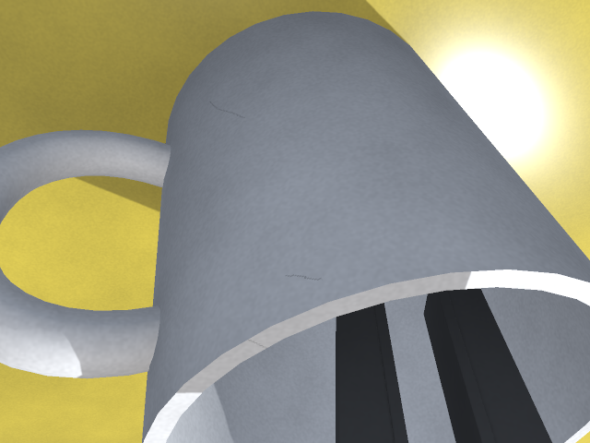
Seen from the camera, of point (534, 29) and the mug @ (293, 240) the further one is point (534, 29).
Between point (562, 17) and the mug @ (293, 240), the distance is 113 mm.
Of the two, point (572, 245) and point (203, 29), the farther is point (203, 29).
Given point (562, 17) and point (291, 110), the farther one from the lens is point (562, 17).
